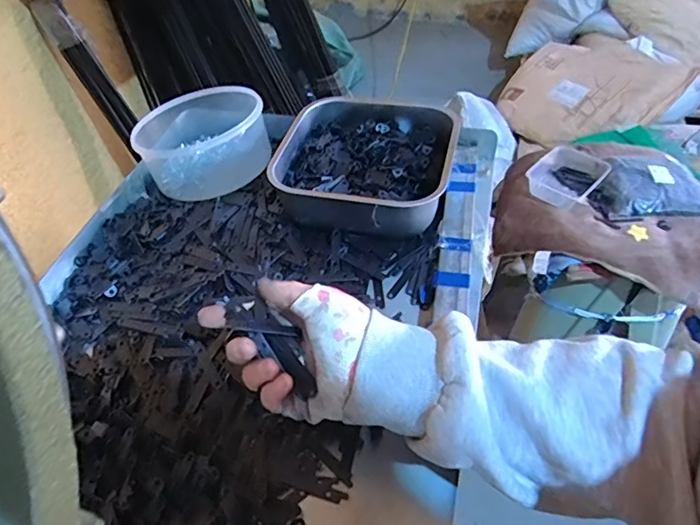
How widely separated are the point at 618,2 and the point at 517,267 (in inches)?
58.86

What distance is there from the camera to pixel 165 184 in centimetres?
59.4

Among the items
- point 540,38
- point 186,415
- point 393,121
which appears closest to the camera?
point 186,415

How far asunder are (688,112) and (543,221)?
128.9cm

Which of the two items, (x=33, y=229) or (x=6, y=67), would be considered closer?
(x=6, y=67)

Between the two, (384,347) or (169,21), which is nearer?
(384,347)

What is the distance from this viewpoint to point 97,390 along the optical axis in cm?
42.7

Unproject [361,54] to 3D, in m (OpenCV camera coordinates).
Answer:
(0.049, -0.990, 2.495)

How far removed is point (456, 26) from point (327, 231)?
7.707 ft

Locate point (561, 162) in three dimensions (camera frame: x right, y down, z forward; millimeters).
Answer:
(416, -198, 1052)

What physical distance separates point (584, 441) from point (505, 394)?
0.161 feet

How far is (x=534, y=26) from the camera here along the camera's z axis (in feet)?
7.124

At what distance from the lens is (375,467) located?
38.2 cm

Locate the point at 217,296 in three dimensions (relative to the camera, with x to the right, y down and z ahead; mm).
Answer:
(-122, 32, 474)

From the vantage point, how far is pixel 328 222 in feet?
1.730

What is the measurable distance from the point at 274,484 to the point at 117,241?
30.1 cm

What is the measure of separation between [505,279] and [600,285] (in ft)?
0.680

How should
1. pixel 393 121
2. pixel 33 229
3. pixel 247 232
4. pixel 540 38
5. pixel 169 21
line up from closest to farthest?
pixel 247 232, pixel 393 121, pixel 33 229, pixel 169 21, pixel 540 38

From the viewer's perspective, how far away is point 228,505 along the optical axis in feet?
1.173

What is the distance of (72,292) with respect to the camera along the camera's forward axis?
0.498 metres

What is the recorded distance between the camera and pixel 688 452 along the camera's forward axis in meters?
0.300

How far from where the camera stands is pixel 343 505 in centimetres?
36.5

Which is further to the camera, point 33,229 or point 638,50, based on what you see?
point 638,50
